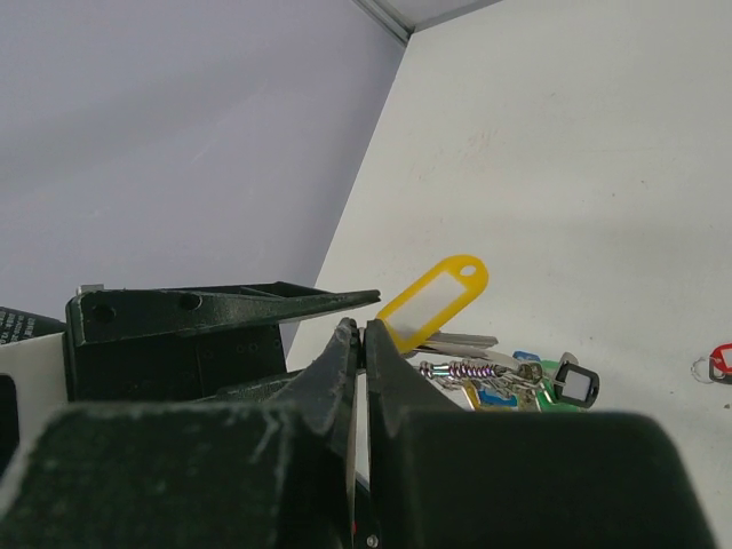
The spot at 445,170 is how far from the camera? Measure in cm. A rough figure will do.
approx. 63 cm
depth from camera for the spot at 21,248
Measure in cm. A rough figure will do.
approx. 58 cm
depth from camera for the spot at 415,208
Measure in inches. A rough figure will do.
approx. 26 in
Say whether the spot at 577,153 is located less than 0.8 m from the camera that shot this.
yes
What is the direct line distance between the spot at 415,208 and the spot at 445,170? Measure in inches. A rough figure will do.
approx. 3 in
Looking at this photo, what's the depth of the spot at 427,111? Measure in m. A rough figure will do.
approx. 0.71 m
